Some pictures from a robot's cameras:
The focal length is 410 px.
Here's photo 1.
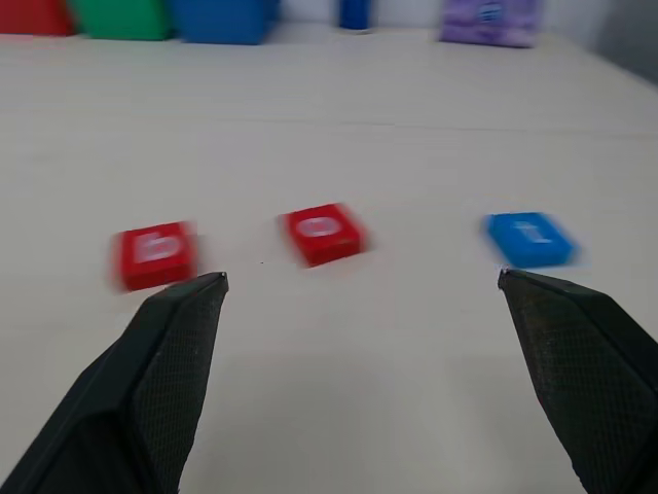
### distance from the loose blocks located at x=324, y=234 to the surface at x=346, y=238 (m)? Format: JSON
{"estimate_m": 0.011}

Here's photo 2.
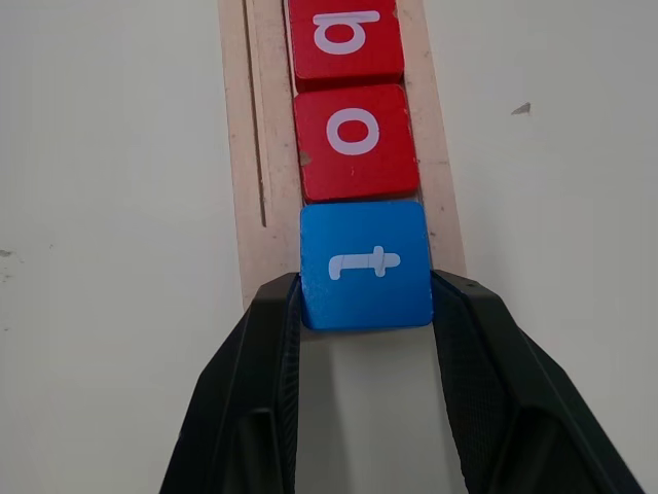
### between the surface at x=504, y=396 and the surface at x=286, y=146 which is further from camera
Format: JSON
{"estimate": "surface at x=286, y=146"}

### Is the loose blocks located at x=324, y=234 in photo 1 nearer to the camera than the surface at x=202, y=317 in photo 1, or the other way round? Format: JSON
{"estimate": "surface at x=202, y=317 in photo 1"}

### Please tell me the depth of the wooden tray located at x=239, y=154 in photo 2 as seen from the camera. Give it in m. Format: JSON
{"estimate_m": 0.112}

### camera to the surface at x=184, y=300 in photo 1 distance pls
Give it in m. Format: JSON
{"estimate_m": 0.077}

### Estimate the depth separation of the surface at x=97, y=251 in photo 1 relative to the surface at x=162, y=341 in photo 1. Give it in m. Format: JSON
{"estimate_m": 0.127}

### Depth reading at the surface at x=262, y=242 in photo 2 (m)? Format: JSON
{"estimate_m": 0.109}

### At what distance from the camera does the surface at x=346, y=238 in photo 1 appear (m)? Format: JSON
{"estimate_m": 0.193}

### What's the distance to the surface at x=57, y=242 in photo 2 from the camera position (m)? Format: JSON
{"estimate_m": 0.116}

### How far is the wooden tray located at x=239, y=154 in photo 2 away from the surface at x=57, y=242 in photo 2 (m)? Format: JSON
{"estimate_m": 0.059}

